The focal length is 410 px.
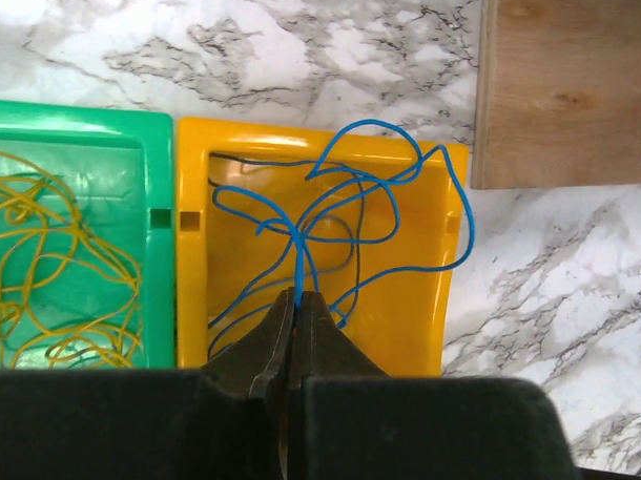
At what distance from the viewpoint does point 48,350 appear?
0.203m

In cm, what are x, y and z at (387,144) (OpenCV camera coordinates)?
(2.6, -3.8, 16.3)

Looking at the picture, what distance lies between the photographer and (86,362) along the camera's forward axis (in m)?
0.210

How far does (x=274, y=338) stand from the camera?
3.78 inches

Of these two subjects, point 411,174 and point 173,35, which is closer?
point 411,174

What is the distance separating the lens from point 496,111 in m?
0.258

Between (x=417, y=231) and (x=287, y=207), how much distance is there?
0.250 feet

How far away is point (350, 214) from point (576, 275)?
0.210 meters

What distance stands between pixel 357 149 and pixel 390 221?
0.066 meters

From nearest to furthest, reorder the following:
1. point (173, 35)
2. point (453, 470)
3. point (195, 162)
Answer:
point (453, 470), point (195, 162), point (173, 35)

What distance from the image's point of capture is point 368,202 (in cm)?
23.9

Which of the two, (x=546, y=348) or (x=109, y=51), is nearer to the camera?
(x=109, y=51)

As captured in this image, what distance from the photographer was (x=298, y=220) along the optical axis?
23.3 cm

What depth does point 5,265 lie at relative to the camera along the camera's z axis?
0.190 metres

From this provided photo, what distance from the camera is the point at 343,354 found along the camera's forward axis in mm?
87

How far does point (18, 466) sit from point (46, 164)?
0.199 meters

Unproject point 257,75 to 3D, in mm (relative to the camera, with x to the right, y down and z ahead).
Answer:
(-33, -87, 218)
